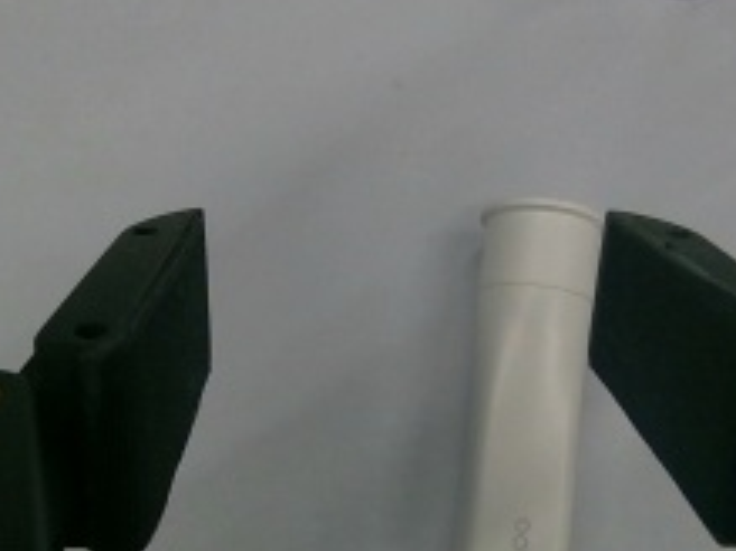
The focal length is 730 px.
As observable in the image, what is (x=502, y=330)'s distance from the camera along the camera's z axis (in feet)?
0.476

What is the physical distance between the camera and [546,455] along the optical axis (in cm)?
13.8

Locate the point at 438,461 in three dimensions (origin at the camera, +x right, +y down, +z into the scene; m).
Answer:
(0.015, 0.041, 0.160)

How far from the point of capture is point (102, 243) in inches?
7.00

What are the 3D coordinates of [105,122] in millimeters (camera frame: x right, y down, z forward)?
(-68, -40, 187)

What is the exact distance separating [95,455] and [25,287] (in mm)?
119

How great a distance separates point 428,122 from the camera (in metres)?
0.183

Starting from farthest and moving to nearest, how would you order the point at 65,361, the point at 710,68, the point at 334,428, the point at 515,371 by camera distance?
the point at 710,68
the point at 334,428
the point at 515,371
the point at 65,361

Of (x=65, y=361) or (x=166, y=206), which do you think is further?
(x=166, y=206)

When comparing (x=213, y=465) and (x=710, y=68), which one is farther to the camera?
(x=710, y=68)

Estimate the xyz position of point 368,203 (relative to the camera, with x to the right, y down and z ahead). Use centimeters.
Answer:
(0.0, -1.8, 17.7)

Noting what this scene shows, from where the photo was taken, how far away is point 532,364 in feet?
0.465

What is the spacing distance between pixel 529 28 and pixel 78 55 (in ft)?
0.396

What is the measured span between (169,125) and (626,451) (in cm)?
13.4

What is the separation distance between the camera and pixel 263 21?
0.194 metres

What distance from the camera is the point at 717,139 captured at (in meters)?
0.177

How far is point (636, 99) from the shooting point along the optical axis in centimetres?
18.1

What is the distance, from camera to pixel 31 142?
0.187 m

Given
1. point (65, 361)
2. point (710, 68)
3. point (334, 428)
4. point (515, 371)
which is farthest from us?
point (710, 68)

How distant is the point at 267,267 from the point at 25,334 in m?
0.060

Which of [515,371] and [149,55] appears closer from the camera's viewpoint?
[515,371]

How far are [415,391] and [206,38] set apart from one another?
109 mm

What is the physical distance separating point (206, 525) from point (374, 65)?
11.9cm
